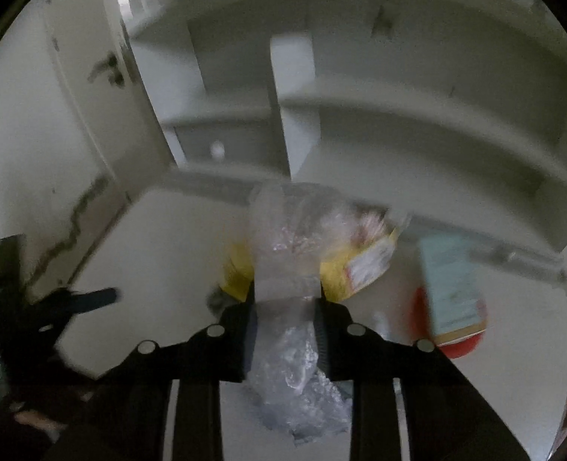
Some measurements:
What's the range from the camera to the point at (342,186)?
0.311 metres
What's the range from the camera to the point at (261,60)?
0.326 metres
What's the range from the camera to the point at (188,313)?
0.223 metres
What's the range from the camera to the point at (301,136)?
0.329 metres
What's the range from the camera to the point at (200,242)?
0.285 metres
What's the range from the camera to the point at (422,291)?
0.199 metres
